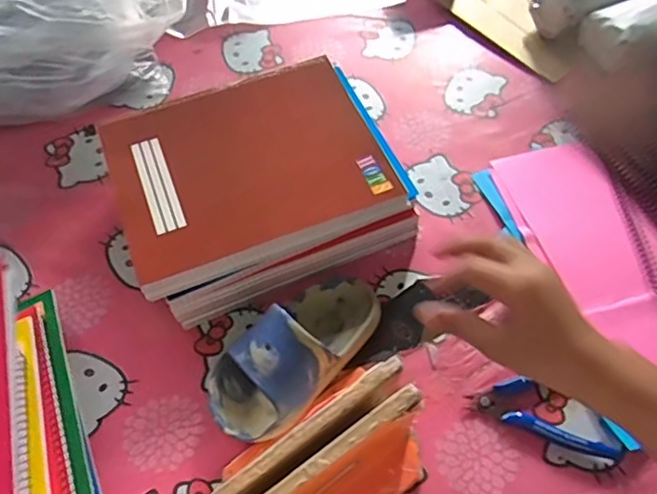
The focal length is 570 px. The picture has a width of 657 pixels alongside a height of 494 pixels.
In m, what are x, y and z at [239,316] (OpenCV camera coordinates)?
(-0.085, 0.066, 0.547)

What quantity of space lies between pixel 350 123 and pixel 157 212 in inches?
8.16

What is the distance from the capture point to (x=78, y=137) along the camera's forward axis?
66.6cm

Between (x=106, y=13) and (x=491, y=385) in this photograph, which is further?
(x=106, y=13)

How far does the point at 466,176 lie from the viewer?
2.085ft

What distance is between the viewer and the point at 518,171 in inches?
24.17

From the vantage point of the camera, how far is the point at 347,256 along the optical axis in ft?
1.781

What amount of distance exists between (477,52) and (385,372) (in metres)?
0.494

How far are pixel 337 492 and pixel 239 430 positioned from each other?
3.64 inches

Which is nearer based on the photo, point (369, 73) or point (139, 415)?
point (139, 415)

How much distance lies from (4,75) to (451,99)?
0.505 meters

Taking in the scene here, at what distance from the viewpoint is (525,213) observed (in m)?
0.595

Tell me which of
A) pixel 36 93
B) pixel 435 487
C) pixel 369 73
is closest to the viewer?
pixel 435 487

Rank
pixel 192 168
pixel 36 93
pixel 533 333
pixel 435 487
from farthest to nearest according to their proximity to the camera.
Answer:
pixel 36 93, pixel 192 168, pixel 435 487, pixel 533 333

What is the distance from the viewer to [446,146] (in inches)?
25.96

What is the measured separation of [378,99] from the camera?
0.698 metres

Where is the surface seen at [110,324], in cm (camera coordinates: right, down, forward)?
(-20.8, 7.4, 54.5)

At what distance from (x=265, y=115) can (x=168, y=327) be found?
22.8 centimetres

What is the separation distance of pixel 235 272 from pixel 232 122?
0.517 feet

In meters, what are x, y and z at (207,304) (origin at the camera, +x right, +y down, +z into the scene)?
(-0.110, 0.052, 0.519)

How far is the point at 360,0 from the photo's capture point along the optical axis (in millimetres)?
824

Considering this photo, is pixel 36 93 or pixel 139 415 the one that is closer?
pixel 139 415

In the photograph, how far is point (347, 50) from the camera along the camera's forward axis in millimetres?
746
